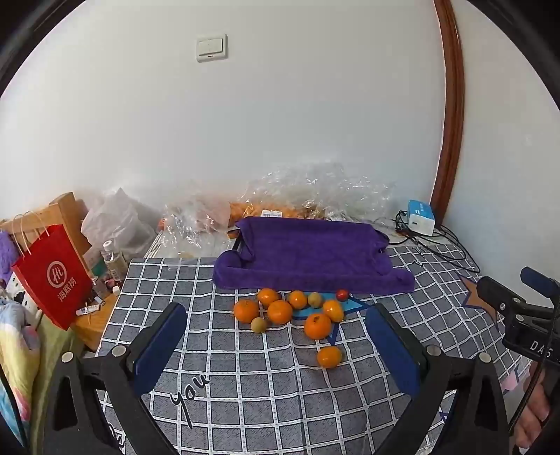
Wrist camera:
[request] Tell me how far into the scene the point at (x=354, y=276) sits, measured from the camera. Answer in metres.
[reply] Depth: 0.370 metres.
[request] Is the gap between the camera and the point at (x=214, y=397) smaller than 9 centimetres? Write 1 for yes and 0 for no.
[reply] 0
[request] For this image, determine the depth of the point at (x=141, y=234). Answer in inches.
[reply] About 23.3 inches from the camera.
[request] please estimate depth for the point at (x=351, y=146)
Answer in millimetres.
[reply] Estimated at 583 millimetres.
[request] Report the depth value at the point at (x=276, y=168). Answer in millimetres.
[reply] Maybe 614 millimetres.
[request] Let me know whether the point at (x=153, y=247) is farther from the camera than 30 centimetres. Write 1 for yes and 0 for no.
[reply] 1
